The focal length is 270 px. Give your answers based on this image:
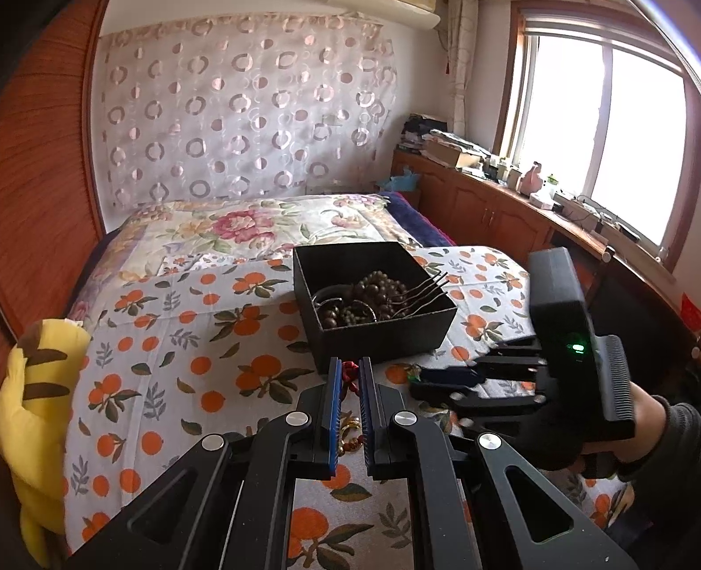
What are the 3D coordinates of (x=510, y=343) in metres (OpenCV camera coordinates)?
(0.139, 0.049, 0.203)

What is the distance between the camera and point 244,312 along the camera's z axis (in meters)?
0.276

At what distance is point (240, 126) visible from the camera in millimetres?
1591

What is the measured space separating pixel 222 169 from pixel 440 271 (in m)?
1.906

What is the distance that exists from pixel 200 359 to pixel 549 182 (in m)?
1.861

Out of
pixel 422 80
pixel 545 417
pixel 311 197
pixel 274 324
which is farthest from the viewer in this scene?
pixel 422 80

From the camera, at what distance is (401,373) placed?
0.237 m

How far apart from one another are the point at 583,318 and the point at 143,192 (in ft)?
7.528

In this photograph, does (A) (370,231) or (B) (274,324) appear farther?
(A) (370,231)

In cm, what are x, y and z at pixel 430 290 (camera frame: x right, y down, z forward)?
(7.9, 0.6, 26.2)

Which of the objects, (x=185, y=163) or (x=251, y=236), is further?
(x=185, y=163)

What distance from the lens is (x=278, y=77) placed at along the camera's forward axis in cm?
146.8

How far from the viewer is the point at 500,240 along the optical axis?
4.531 feet

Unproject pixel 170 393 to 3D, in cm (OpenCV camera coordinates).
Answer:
(-15.5, 9.1, 18.3)

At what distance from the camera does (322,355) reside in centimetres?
20.9

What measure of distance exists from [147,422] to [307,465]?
0.622 ft

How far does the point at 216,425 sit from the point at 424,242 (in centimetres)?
109.4

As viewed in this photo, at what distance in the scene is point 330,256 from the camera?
30.2cm

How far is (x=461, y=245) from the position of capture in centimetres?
166.7

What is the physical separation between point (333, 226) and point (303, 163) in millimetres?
1118

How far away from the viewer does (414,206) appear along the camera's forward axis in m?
1.966

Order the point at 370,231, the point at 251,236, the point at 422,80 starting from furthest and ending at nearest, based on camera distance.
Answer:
the point at 422,80 > the point at 370,231 > the point at 251,236

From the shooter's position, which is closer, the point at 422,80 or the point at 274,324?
the point at 274,324
